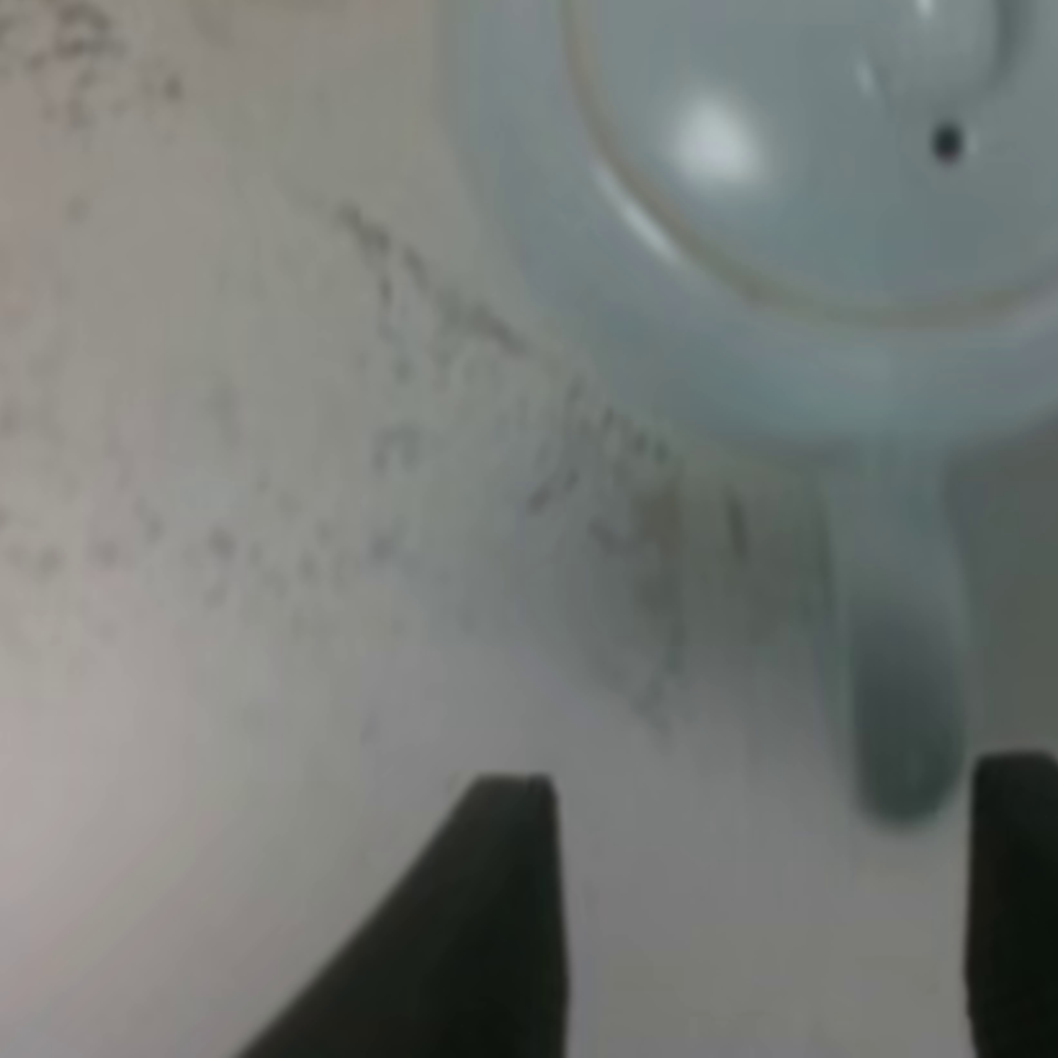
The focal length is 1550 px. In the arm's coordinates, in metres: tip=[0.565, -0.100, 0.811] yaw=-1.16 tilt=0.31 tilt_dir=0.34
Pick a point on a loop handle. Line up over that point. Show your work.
Loop handle: pixel (897, 686)
Going straight down, the gripper lands at: (712, 656)
Offset right in the picture ≈ 0.023 m
Offset up in the picture ≈ -0.003 m
Picture right, in the arm's axes = (cos(yaw), sin(yaw)) = (cos(-1.16), sin(-1.16)) = (0.399, -0.917)
Picture up, in the arm's axes = (-sin(yaw), cos(yaw)) = (0.917, 0.399)
Move = offset right × picture right + offset up × picture up = 0.023 × (0.399, -0.917) + (-0.003) × (0.917, 0.399) = (0.006, -0.022) m
Target = tip + move = (0.565, -0.100) + (0.006, -0.022) = (0.571, -0.122) m
Length of the move = √(0.006² + (-0.022)²) = 0.023 m
Lined up before moving (within 0.02 m)? 0.023 ≥ 0.02, so no
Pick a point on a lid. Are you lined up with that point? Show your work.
Lid: pixel (881, 52)
Going straight down, the gripper lands at: (712, 656)
Offset right in the picture ≈ 0.020 m
Offset up in the picture ≈ 0.072 m
Picture right, in the arm's axes = (cos(yaw), sin(yaw)) = (cos(-1.16), sin(-1.16)) = (0.399, -0.917)
Picture up, in the arm's axes = (-sin(yaw), cos(yaw)) = (0.917, 0.399)
Move = offset right × picture right + offset up × picture up = 0.020 × (0.399, -0.917) + 0.072 × (0.917, 0.399) = (0.074, 0.010) m
Target = tip + move = (0.565, -0.100) + (0.074, 0.010) = (0.639, -0.090) m
Length of the move = √(0.074² + 0.010²) = 0.075 m
Lined up (within 0.02 m)? 0.075 ≥ 0.02, so no
